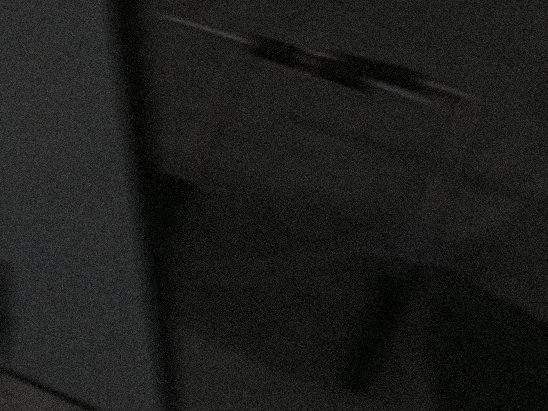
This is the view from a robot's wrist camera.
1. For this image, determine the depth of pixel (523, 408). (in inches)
It's 4 inches away.
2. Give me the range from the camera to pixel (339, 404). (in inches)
Pixel (339, 404) sits about 15 inches away.
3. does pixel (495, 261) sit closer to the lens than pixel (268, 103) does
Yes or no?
yes
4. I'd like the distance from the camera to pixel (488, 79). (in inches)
Maybe 16 inches.
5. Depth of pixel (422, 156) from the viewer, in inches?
16 inches from the camera.
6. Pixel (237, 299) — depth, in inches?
Approximately 17 inches.
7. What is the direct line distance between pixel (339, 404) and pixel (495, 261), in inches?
Estimated: 4 inches.
